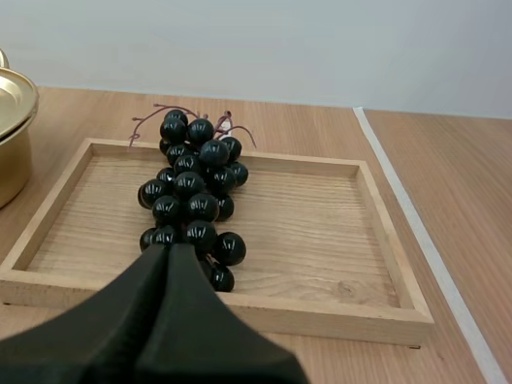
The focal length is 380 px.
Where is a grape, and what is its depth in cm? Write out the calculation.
Position in the image: (192, 190)
Opposite edges: (174, 191), (200, 177)
Apparent span = √((200 − 174)² + (191 − 177)²) = 30 px
Actual span ≈ 2.0 cm
Depth = focal length × actual span ÷ apparent span = 380 × 2.0 ÷ 30 = 25.3 cm
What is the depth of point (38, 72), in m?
0.48
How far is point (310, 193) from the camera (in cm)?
32.4
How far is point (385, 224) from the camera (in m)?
0.28
